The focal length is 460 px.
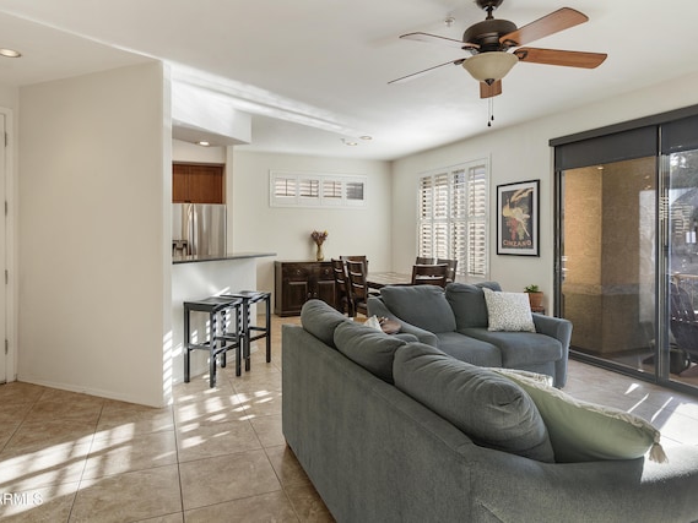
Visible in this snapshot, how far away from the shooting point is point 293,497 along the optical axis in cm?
226

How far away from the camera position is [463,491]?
1.12 meters

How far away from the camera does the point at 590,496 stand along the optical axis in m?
1.15

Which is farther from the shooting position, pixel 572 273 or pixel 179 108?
pixel 572 273

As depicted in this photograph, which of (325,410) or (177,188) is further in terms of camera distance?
(177,188)

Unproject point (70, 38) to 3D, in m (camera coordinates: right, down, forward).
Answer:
(-1.85, -1.48, 3.03)

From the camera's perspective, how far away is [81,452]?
8.94 ft

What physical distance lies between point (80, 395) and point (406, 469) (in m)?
3.40

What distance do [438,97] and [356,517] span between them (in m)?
3.72

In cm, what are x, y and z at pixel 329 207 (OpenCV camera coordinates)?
(-34, -92, 781)

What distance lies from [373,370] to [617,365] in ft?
12.3

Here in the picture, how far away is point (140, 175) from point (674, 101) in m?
4.41

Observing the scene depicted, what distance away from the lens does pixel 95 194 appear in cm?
368

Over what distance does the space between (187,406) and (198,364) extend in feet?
2.78

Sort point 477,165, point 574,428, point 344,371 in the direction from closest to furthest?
1. point 574,428
2. point 344,371
3. point 477,165

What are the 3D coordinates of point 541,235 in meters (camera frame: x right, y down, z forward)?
(2.16, -0.29, 5.13)

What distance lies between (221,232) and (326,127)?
2068mm

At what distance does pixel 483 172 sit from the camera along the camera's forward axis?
603 centimetres

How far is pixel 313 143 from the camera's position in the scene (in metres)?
6.54

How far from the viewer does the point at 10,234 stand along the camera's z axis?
399 cm

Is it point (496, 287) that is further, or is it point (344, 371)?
point (496, 287)

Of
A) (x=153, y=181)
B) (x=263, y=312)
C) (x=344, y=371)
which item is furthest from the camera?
(x=263, y=312)

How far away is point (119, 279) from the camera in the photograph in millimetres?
3621
